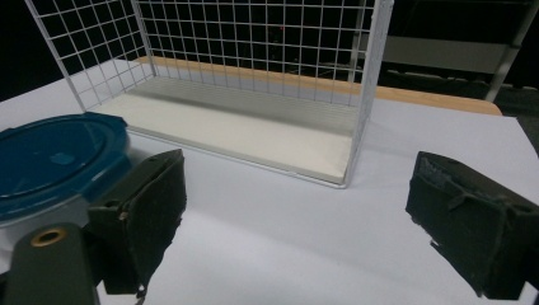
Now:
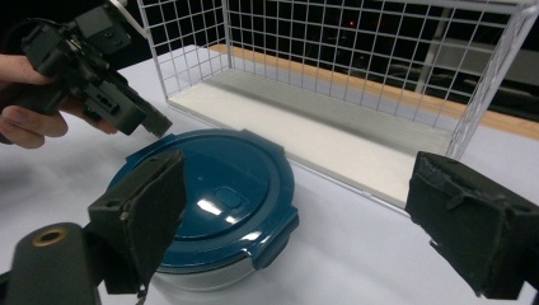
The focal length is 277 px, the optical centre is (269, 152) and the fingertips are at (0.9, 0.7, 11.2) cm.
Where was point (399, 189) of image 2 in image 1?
[322, 164]
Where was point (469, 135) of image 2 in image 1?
[369, 107]
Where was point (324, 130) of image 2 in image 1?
[250, 122]
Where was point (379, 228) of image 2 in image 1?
[307, 202]
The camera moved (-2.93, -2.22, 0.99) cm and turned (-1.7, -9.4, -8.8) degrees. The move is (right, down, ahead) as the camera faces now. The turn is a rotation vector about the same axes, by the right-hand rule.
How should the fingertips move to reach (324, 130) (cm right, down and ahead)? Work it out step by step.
In image 1: (250, 122)
Lens distortion: small
Corrected for the turn = (250, 122) rotated by (1.7, 9.4, 8.8) degrees = (301, 114)
Disparity in x = 301 - 324 = -23 px
Pixels from centre = 301 - 269 = 32 px
Depth = (focal length * move right - pixels from centre * move ahead) / disparity = (277 * (-2.93) - 32 * 0.99) / (-23) = (-811.61 - 31.68) / (-23) = -843.29 / (-23) = 36.7 cm
Right of the camera = (x - centre x) * depth / focal length = (324 - 269) * 36.7 / 277 = 7.3 cm
Down from the camera = (y - centre y) * depth / focal length = (130 - 152) * 36.7 / 277 = -2.9 cm
Offset = (right, down, depth) - fingertips = (7.3, -2.9, 36.7) - (0.9, 0.7, 11.2) = (6.4, -3.6, 25.5) cm
Between the fingers? no
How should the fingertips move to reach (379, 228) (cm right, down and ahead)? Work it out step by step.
In image 1: (307, 202)
Lens distortion: small
Corrected for the turn = (307, 202) rotated by (1.7, 9.4, 8.8) degrees = (346, 204)
Disparity in x = 346 - 379 = -33 px
Pixels from centre = 346 - 269 = 77 px
Depth = (focal length * move right - pixels from centre * move ahead) / disparity = (277 * (-2.93) - 77 * 0.99) / (-33) = (-811.61 - 76.23) / (-33) = -887.84 / (-33) = 26.9 cm
Right of the camera = (x - centre x) * depth / focal length = (379 - 269) * 26.9 / 277 = 10.7 cm
Down from the camera = (y - centre y) * depth / focal length = (228 - 152) * 26.9 / 277 = 7.4 cm
Offset = (right, down, depth) - fingertips = (10.7, 7.4, 26.9) - (0.9, 0.7, 11.2) = (9.8, 6.7, 15.7) cm
Between the fingers? no
